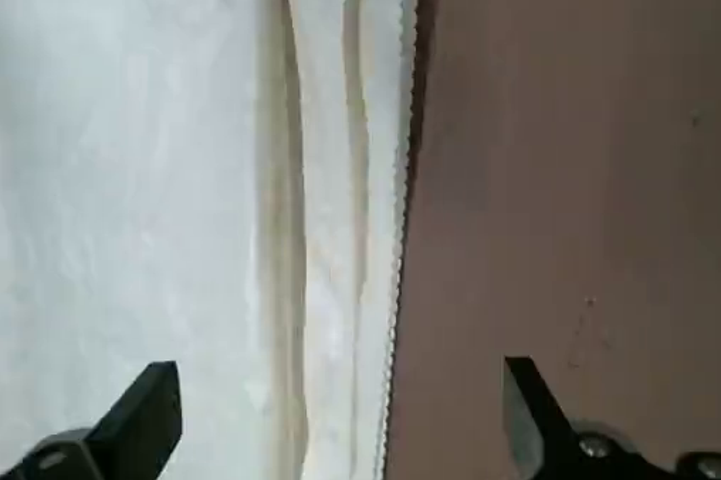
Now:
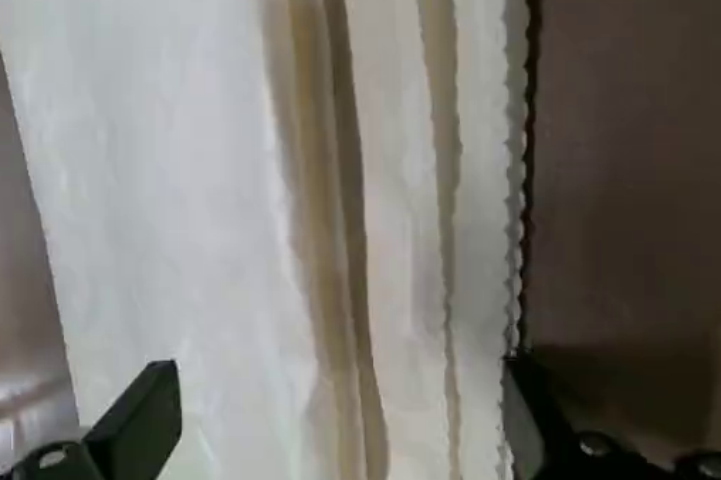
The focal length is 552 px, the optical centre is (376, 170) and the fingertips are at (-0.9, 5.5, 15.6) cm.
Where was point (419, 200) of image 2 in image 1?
[342, 290]
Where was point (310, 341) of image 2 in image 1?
[267, 372]
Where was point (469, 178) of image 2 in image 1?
[371, 277]
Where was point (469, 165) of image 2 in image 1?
[372, 270]
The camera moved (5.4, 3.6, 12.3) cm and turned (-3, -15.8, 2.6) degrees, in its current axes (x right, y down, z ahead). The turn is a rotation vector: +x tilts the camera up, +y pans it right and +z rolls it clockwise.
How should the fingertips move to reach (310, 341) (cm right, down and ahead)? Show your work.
In image 1: (267, 372)
Lens distortion: small
Without the rotation = (267, 372) rotated by (3, 15.8, -2.6) degrees = (430, 338)
Disparity in x = 430 - 310 = 120 px
Pixels from centre = 430 - 376 = 54 px
Depth = (focal length * move right - pixels from centre * move ahead) / disparity = (552 * 5.4 - 54 * 12.3) / 120 = (2980.8 - 664.2) / 120 = 2316.6 / 120 = 19.3 cm
Right of the camera = (x - centre x) * depth / focal length = (310 - 376) * 19.3 / 552 = -2.3 cm
Down from the camera = (y - centre y) * depth / focal length = (341 - 170) * 19.3 / 552 = 6.0 cm
Offset = (right, down, depth) - fingertips = (-2.3, 6.0, 19.3) - (-0.9, 5.5, 15.6) = (-1.4, 0.5, 3.7) cm
Would the fingertips close on that exact spot? no
